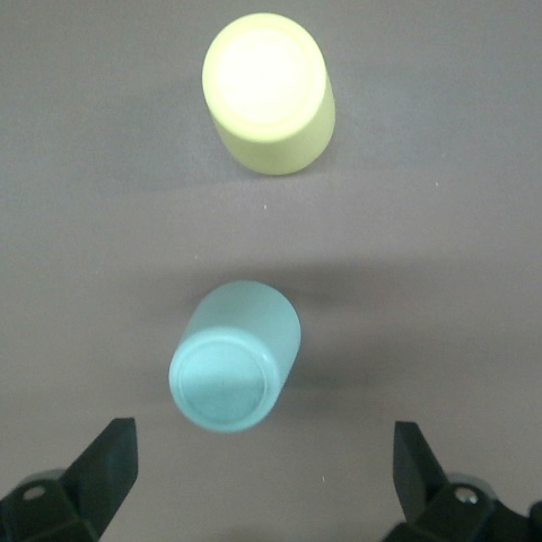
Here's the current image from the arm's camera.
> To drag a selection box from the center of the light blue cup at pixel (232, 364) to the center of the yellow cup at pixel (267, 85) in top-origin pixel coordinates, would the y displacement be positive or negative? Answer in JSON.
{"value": "negative"}
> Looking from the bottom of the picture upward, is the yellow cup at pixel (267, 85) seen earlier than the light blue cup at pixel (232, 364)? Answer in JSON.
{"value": "no"}
